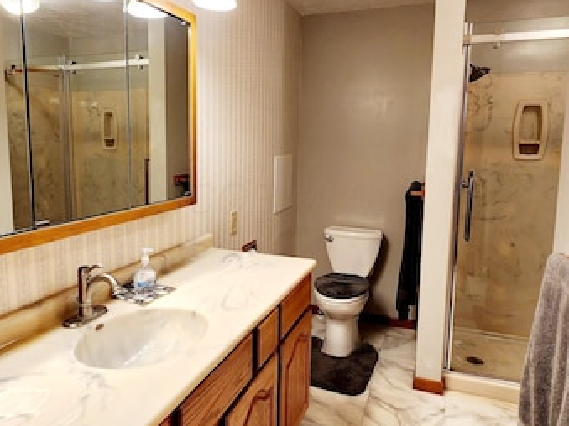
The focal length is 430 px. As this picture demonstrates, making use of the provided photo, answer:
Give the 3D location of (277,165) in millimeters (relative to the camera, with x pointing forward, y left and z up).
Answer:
(2881, 54, 329)

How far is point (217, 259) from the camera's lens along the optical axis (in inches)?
75.2

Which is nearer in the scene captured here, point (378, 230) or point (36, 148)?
point (36, 148)

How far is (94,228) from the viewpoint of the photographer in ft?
4.38

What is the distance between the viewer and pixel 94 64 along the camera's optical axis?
52.3 inches

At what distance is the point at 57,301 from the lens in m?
1.22

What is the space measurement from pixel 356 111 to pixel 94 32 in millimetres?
2144

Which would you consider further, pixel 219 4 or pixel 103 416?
pixel 219 4

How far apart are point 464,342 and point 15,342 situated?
2664mm

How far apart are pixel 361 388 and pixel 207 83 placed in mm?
1832

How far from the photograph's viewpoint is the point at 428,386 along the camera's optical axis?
7.99ft

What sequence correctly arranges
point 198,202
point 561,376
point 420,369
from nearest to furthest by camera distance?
point 561,376 < point 198,202 < point 420,369

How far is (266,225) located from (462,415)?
149 centimetres

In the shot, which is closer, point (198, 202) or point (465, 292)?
point (198, 202)

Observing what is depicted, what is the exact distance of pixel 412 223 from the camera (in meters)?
2.86

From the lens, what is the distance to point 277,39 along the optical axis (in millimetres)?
2715

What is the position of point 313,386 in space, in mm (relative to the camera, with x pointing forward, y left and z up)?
(2452, -152, -975)

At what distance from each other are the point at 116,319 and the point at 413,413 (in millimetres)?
1669

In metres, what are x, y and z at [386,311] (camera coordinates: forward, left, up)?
(3.30, -0.76, -0.74)

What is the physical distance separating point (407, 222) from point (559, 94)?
3.93 feet

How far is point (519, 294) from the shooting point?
2.93 metres

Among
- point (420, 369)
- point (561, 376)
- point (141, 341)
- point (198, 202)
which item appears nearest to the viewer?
point (561, 376)

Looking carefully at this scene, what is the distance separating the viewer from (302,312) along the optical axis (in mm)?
1824
